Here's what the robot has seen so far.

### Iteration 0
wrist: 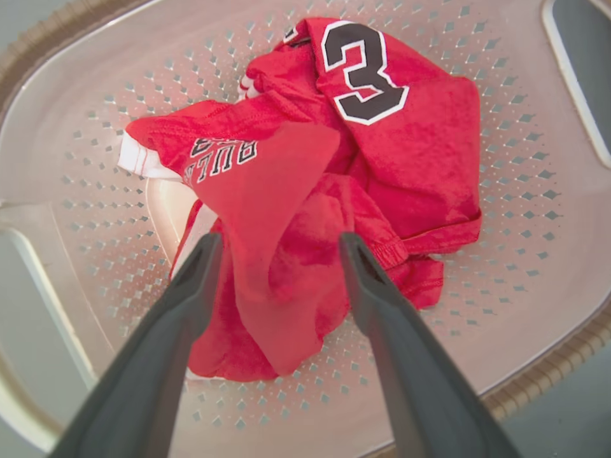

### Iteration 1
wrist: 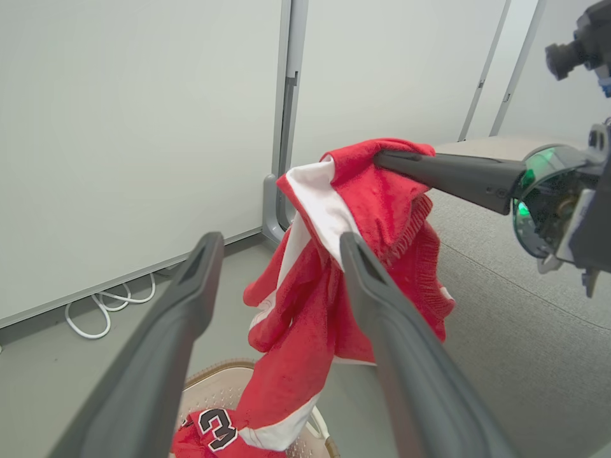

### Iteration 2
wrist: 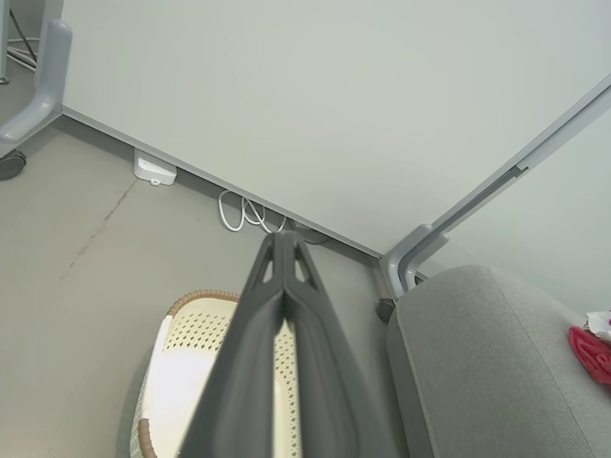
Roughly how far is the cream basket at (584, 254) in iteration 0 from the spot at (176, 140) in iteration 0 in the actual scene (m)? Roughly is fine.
Approx. 0.25 m
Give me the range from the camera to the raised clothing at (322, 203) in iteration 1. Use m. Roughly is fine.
Approx. 0.18 m
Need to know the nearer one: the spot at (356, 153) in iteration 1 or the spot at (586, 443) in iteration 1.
The spot at (356, 153) in iteration 1
